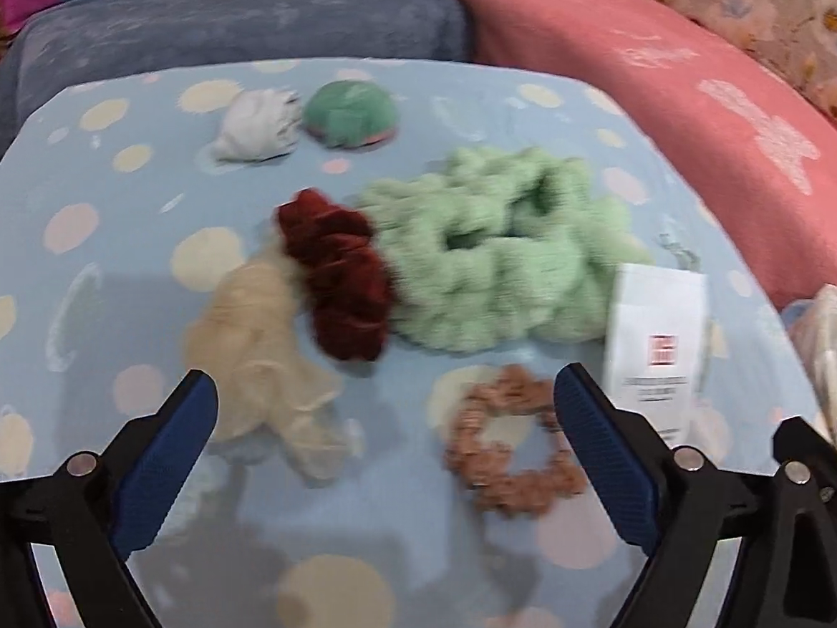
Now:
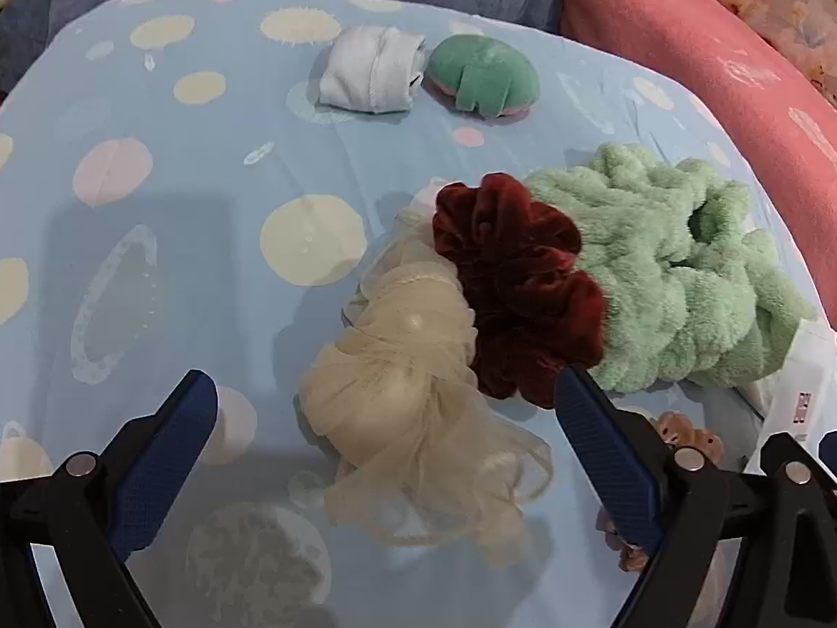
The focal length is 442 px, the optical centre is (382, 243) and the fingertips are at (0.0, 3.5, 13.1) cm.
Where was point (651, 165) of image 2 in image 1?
[490, 159]
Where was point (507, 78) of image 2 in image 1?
[363, 113]
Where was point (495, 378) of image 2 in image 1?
[332, 343]
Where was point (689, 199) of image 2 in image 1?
[511, 181]
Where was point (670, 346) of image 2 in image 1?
[490, 305]
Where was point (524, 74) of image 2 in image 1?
[379, 107]
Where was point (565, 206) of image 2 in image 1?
[374, 206]
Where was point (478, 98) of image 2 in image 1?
[342, 133]
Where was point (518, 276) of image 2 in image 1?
[318, 260]
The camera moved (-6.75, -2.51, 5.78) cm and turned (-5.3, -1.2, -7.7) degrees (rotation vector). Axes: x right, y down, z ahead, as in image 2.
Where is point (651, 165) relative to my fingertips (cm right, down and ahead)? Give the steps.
Same point in image 1: (490, 159)
Lens distortion: too large to triangulate
Depth by eye: about 21.1 cm
Right of the camera: about 15.0 cm
Down from the camera: about -4.4 cm
From the fingertips = (right, down, depth) - fingertips = (15.0, -4.4, 21.1) - (0.0, 3.5, 13.1) = (15.0, -7.9, 8.0) cm
Between the fingers? no
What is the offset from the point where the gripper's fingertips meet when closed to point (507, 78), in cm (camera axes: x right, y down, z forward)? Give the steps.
Same point in image 1: (363, 113)
Lens distortion: too large to triangulate
Depth by eye: about 24.3 cm
Right of the camera: about 7.5 cm
Down from the camera: about -9.9 cm
From the fingertips = (right, down, depth) - fingertips = (7.5, -9.9, 24.3) - (0.0, 3.5, 13.1) = (7.5, -13.4, 11.2) cm
Between the fingers? no
